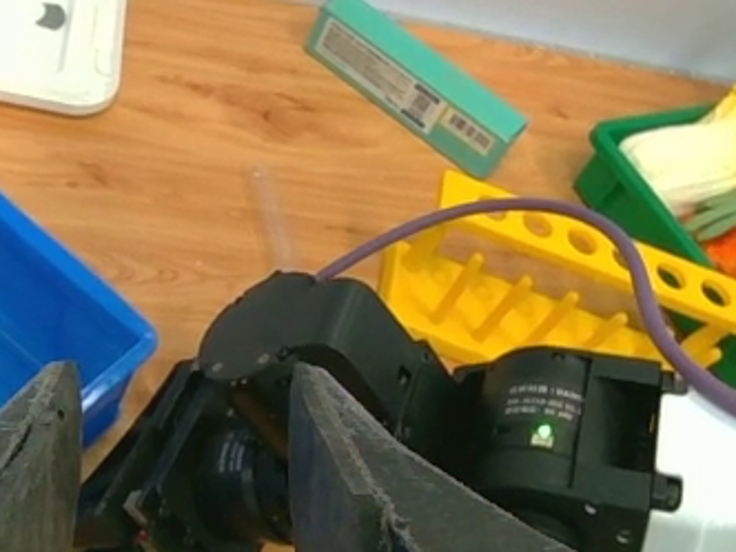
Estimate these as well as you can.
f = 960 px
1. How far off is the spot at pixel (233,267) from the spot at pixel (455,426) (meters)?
0.298
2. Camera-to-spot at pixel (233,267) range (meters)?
0.649
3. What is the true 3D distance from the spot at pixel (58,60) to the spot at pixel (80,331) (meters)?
0.273
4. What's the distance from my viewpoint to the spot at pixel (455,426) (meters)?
0.386
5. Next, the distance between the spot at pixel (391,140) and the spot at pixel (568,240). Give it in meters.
0.195
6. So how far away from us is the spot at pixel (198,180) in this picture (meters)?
0.684
